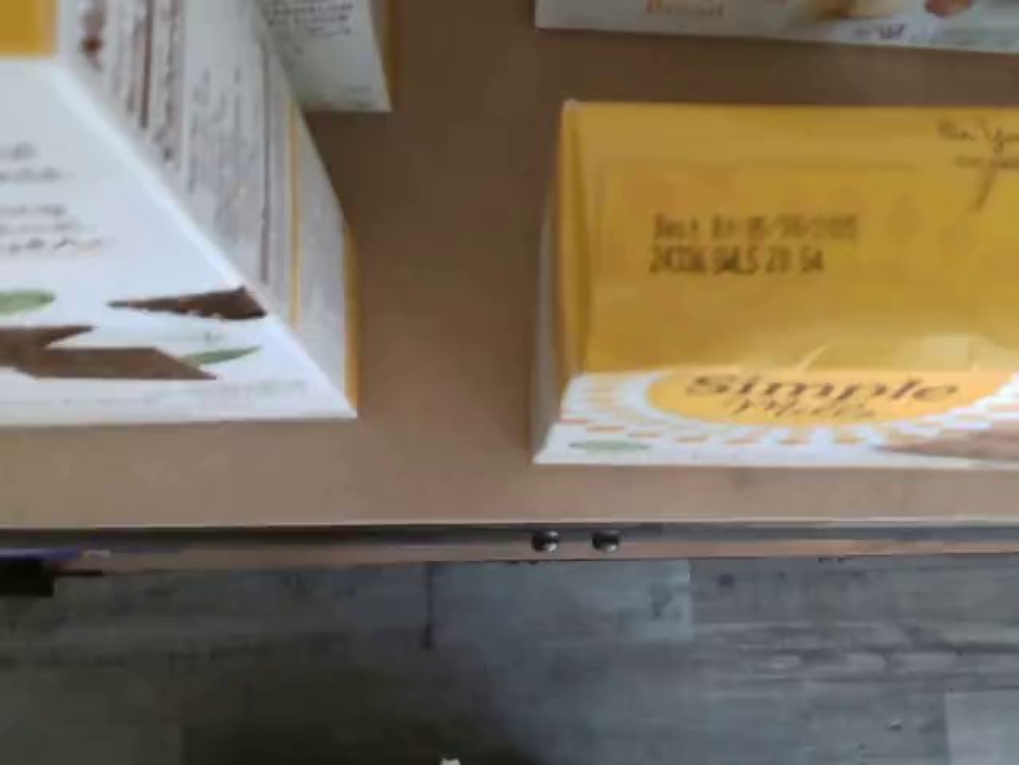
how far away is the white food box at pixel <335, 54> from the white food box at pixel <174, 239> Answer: roughly 151mm
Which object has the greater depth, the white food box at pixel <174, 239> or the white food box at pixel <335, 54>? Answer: the white food box at pixel <335, 54>
